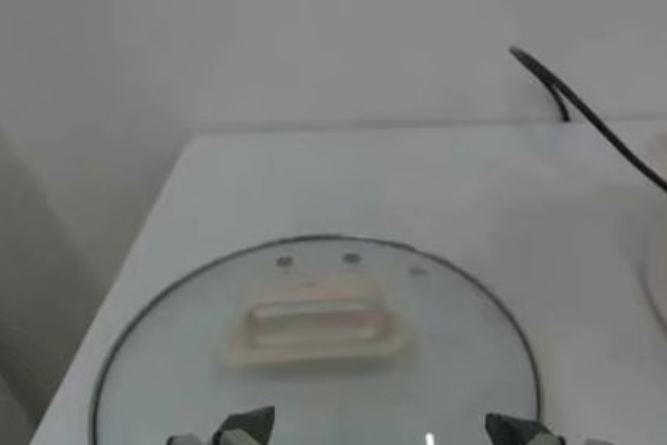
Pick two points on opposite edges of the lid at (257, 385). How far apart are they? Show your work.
Real size ≈ 28.4 cm
Edges: (91, 428), (513, 320)
Size in the image = √((513 − 91)² + (428 − 320)²) = 436 px
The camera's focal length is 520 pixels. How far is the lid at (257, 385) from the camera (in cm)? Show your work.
Distance = focal length × real size ÷ size in the image = 520 × 28.4 ÷ 436 = 33.9 cm
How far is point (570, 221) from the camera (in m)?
0.471
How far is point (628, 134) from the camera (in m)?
0.609
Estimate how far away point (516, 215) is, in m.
0.482
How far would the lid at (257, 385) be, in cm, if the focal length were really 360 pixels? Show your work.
Distance = focal length × real size ÷ size in the image = 360 × 28.4 ÷ 436 = 23.4 cm
